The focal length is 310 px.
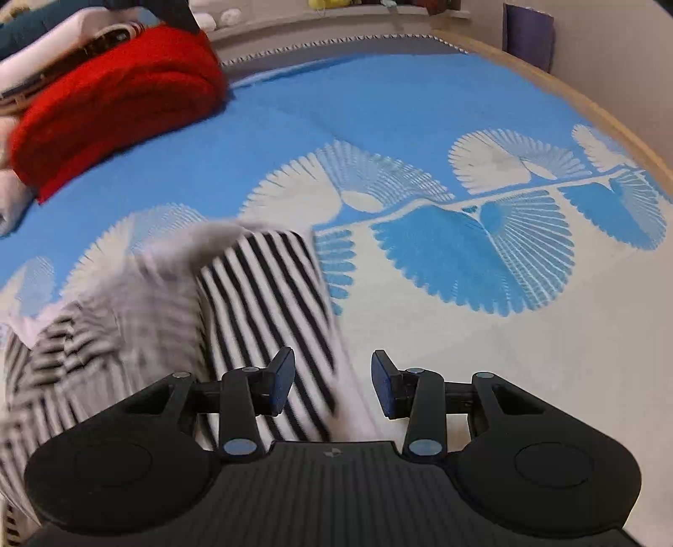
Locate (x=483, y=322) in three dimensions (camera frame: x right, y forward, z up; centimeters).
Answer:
(13.3, 25.9, -3.5)

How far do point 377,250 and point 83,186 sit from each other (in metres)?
0.67

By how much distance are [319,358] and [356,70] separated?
72.8 cm

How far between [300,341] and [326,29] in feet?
3.69

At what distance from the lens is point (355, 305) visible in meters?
0.29

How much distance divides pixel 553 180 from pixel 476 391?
0.44m

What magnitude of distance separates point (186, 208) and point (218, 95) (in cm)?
36.2

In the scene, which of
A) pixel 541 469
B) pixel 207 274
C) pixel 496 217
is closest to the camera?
pixel 541 469

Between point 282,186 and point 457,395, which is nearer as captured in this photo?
point 457,395

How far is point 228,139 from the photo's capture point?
1.671 feet

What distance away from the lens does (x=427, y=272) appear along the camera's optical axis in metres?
0.30

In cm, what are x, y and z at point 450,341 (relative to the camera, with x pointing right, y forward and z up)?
(9.8, 25.4, -4.9)

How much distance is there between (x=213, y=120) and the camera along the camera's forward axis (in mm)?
580

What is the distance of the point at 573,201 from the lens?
1.106 ft

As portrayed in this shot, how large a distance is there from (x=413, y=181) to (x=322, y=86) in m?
0.41

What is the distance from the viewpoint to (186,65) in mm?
478

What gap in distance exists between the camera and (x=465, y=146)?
0.42m

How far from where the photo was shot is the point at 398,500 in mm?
43

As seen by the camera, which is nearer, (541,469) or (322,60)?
(541,469)

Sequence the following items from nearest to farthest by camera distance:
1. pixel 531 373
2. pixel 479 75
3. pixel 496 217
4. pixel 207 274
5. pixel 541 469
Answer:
pixel 541 469
pixel 531 373
pixel 207 274
pixel 496 217
pixel 479 75

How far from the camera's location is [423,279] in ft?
0.96

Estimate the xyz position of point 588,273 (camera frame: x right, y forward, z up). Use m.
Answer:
(0.287, 0.272, 0.012)

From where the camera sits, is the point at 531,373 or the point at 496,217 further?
the point at 496,217
